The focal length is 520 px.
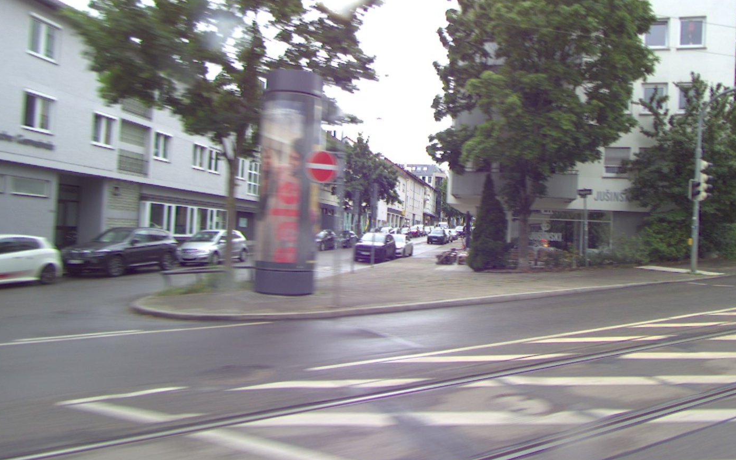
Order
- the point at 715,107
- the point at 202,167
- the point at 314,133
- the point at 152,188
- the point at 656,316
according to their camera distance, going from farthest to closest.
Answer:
1. the point at 202,167
2. the point at 152,188
3. the point at 715,107
4. the point at 314,133
5. the point at 656,316

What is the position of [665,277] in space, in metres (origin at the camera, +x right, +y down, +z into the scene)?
(9.24, 1.40, 15.89)

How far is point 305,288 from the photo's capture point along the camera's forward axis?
11688mm

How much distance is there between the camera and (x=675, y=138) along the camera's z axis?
62.9 ft

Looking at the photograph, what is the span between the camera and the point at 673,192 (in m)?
19.7

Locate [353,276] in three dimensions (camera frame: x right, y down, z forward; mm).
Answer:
(-488, 1548, 18320)

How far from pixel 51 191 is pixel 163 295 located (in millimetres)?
12966

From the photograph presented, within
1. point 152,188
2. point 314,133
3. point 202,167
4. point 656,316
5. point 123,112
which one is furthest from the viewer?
point 202,167

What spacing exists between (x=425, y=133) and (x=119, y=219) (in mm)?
15630

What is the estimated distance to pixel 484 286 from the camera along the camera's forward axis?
42.9 ft

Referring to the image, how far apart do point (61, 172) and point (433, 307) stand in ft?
67.2

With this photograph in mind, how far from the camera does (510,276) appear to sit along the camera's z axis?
1667 centimetres

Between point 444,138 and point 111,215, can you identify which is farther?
point 111,215

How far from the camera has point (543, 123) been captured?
617 inches

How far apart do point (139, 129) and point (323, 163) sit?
20.0 metres

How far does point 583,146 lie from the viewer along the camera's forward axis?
20091 mm

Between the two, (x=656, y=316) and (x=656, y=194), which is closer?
(x=656, y=316)

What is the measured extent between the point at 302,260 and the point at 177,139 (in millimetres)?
20251

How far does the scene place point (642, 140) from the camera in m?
22.5

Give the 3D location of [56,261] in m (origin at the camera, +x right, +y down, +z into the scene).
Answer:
(-9.52, 0.93, 16.10)

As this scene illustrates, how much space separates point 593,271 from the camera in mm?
17573

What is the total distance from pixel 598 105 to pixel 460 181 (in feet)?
24.0

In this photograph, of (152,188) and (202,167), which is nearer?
(152,188)
